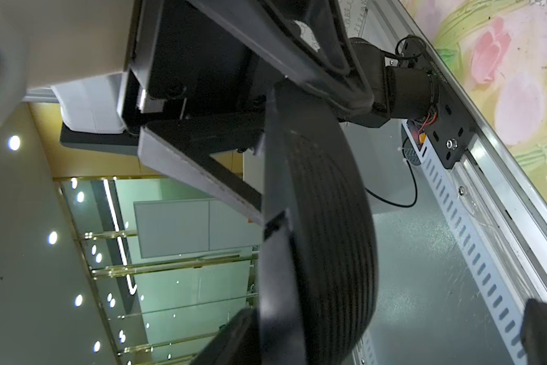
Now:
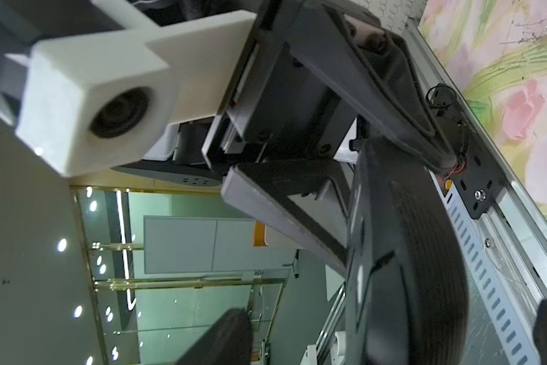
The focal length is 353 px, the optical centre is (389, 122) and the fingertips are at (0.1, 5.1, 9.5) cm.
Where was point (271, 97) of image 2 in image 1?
[170, 45]
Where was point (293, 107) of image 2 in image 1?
[206, 56]
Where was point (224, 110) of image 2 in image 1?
[129, 65]
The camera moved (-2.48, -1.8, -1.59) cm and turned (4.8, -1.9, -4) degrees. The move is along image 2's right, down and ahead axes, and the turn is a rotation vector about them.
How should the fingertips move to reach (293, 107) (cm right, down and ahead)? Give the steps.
Match in image 1: (206, 56)
Lens distortion: small
Without the rotation = (206, 56) rotated by (-4.8, 1.9, 4) degrees = (227, 75)
Disparity in x = 227 - 293 = -66 px
Pixels from centre = 227 - 389 = -162 px
Depth = (focal length · move right - pixels from centre · move ahead) / disparity = (353 · (-2.48) - (-162) · (-1.59)) / (-66) = (-875.44 - 257.58) / (-66) = -1133.02 / (-66) = 17.2 cm
Right of the camera = (x - centre x) · depth / focal length = (293 - 389) · 17.2 / 353 = -4.7 cm
Down from the camera = (y - centre y) · depth / focal length = (107 - 122) · 17.2 / 353 = -0.7 cm
Offset = (right, down, depth) - fingertips = (-4.7, -0.7, 17.2) - (0.1, 5.1, 9.5) = (-4.8, -5.8, 7.7) cm
Between the fingers? no
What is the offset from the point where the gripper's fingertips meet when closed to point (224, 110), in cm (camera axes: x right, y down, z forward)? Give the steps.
Match in image 1: (129, 65)
Lens distortion: small
Without the rotation = (129, 65) rotated by (-4.8, 1.9, 4) degrees = (153, 79)
Disparity in x = 153 - 224 = -71 px
Pixels from centre = 153 - 389 = -236 px
Depth = (focal length · move right - pixels from centre · move ahead) / disparity = (353 · (-2.48) - (-236) · (-1.59)) / (-71) = (-875.44 - 375.24) / (-71) = -1250.68 / (-71) = 17.6 cm
Right of the camera = (x - centre x) · depth / focal length = (224 - 389) · 17.6 / 353 = -8.2 cm
Down from the camera = (y - centre y) · depth / focal length = (110 - 122) · 17.6 / 353 = -0.6 cm
Offset = (right, down, depth) - fingertips = (-8.2, -0.6, 17.6) - (0.1, 5.1, 9.5) = (-8.3, -5.7, 8.1) cm
Between the fingers? no
